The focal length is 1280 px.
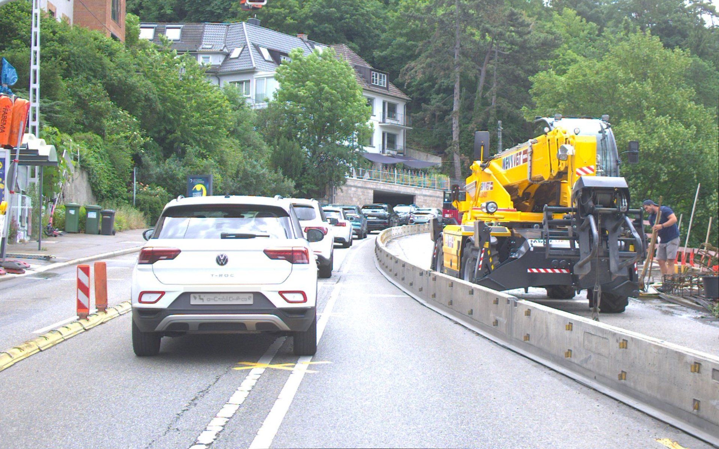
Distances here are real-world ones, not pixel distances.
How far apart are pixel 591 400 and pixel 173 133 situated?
58.0 m

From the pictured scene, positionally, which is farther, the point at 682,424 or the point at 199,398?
the point at 199,398

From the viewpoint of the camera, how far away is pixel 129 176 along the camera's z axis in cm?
5813

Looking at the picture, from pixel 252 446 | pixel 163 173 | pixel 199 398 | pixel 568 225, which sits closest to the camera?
pixel 252 446

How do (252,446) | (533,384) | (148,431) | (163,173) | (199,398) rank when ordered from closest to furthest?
(252,446), (148,431), (199,398), (533,384), (163,173)

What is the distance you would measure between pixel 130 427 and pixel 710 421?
3854 millimetres

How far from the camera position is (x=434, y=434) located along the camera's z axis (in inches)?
332

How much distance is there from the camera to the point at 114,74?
62.5m

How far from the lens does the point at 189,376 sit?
1101cm

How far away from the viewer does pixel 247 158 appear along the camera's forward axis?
7576 centimetres

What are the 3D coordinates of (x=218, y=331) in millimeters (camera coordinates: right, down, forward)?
(-1239, 992, 11449)

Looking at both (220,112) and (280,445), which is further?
(220,112)

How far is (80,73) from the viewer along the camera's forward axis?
198ft

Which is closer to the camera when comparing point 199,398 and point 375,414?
point 375,414

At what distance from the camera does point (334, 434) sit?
8.34m

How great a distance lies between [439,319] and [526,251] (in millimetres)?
2039

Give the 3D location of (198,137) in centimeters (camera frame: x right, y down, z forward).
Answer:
(-823, -424, 6660)

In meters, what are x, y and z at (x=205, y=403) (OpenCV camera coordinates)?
(-1.15, 1.37, 9.69)

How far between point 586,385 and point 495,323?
425 cm

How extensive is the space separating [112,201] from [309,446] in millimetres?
50092

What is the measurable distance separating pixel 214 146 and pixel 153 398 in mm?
57808

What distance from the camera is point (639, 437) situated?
845 centimetres

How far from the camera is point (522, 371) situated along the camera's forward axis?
11.9 meters
